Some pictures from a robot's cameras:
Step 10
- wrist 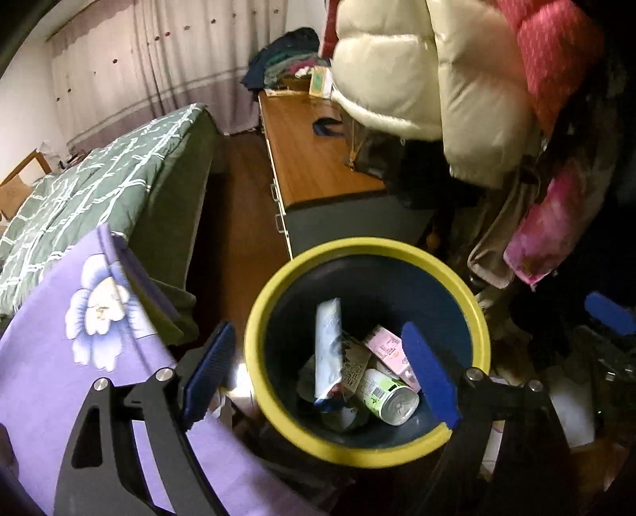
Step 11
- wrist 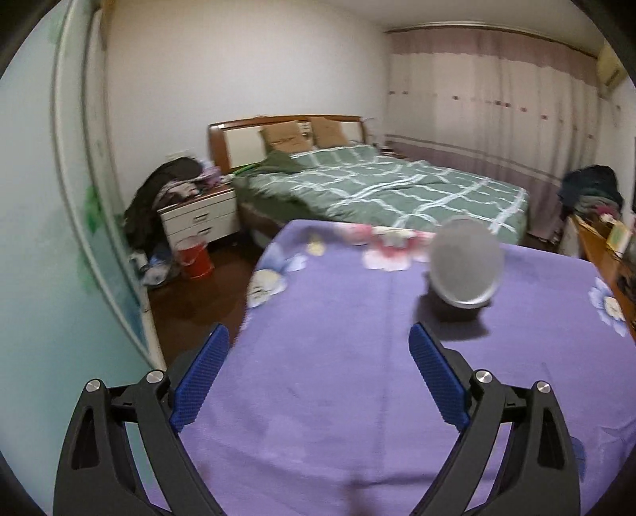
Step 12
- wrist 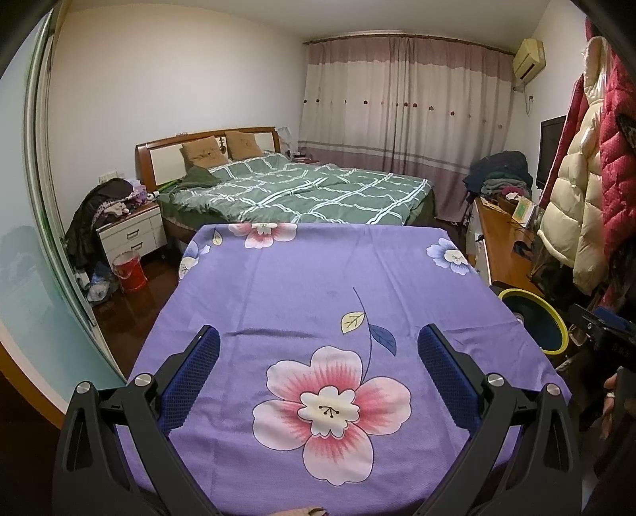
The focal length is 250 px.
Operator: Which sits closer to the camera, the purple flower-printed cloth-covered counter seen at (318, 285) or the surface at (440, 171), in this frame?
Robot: purple flower-printed cloth-covered counter seen at (318, 285)
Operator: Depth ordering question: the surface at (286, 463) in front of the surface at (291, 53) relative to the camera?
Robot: Yes.
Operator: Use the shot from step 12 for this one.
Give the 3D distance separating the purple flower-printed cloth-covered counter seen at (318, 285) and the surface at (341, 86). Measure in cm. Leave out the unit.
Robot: 345.9
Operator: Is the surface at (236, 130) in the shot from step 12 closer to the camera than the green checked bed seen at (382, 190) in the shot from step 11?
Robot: No.
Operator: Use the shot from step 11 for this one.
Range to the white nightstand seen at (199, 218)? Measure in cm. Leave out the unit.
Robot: 159.3
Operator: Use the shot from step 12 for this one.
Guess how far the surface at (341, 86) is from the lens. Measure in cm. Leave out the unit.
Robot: 277.8
